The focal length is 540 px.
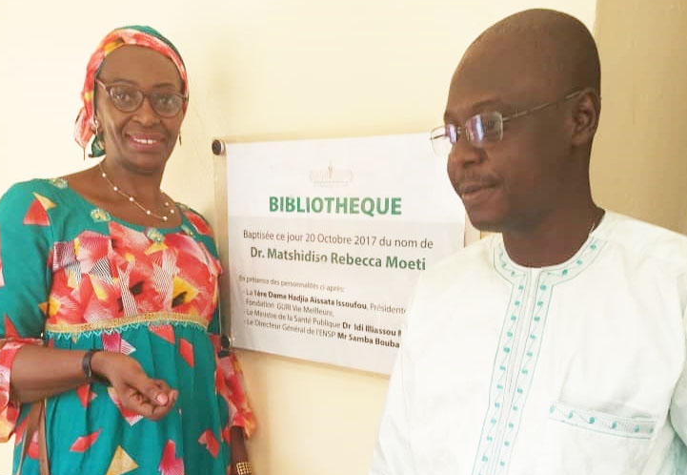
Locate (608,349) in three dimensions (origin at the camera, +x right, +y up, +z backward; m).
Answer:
(0.32, -0.14, -0.66)

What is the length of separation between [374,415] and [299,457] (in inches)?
11.1

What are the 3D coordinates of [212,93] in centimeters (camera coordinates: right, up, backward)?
(-35, 38, -143)

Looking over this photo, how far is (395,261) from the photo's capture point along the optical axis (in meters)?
1.14

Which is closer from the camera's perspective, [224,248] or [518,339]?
[518,339]

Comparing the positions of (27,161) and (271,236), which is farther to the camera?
(27,161)

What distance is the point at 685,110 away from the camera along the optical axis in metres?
1.11

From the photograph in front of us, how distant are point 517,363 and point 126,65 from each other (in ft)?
3.22

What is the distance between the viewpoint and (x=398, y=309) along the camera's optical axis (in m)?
1.14

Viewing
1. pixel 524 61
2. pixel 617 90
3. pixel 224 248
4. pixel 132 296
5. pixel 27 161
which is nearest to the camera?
pixel 524 61

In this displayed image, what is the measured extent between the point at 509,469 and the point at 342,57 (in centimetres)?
87

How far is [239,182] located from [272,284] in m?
0.27

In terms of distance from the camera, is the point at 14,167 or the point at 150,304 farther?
the point at 14,167

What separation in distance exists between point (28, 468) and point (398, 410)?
0.79 meters

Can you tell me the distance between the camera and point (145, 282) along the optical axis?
115cm

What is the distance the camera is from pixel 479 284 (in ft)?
2.65

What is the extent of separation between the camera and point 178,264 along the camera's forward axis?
3.98 ft

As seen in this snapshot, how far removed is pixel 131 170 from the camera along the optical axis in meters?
1.23

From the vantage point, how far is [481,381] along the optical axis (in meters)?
0.76

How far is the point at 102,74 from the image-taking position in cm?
116

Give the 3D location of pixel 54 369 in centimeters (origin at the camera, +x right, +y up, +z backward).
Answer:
(-55, -25, -103)

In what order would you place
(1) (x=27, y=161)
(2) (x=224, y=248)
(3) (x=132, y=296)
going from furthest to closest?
1. (1) (x=27, y=161)
2. (2) (x=224, y=248)
3. (3) (x=132, y=296)

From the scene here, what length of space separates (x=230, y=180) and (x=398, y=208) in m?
0.50
